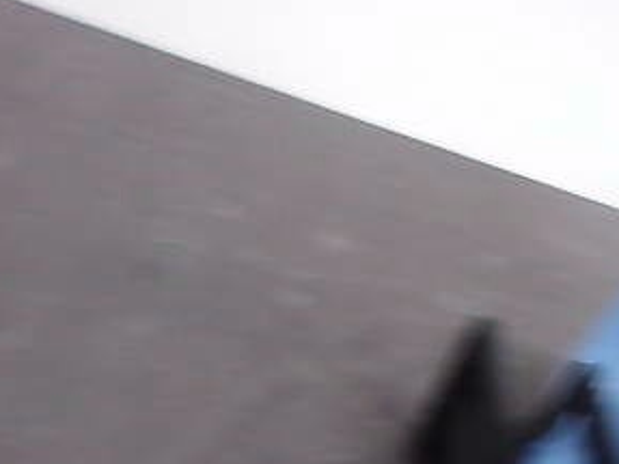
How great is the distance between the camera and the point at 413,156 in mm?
744

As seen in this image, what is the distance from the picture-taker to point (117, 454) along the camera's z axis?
15.61 inches

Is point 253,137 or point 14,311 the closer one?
point 14,311

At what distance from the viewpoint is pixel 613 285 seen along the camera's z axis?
66.4 centimetres

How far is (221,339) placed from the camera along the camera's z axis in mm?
479

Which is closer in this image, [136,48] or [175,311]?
[175,311]

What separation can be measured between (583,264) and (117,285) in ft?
1.11

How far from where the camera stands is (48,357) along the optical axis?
43.4 cm

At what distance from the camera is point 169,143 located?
2.092ft

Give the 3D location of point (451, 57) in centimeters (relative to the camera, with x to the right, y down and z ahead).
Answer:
(10.4, -12.9, 72.2)

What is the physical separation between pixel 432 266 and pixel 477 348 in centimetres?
20.8

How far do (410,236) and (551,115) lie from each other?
0.614 ft

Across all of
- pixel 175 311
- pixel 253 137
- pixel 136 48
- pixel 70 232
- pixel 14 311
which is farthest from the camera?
pixel 136 48

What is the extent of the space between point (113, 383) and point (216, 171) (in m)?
0.22

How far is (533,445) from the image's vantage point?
16.99 inches

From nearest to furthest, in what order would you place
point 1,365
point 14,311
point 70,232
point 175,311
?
point 1,365 → point 14,311 → point 175,311 → point 70,232

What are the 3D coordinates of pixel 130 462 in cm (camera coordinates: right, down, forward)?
(-6.9, 9.1, 39.5)

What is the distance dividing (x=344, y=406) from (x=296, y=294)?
90mm

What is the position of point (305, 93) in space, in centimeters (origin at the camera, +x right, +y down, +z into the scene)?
(-0.2, -10.2, 74.4)

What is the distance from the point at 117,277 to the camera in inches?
19.59

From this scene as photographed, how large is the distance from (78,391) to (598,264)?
0.40 meters

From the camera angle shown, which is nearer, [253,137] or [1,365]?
[1,365]

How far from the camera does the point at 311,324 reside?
1.682ft
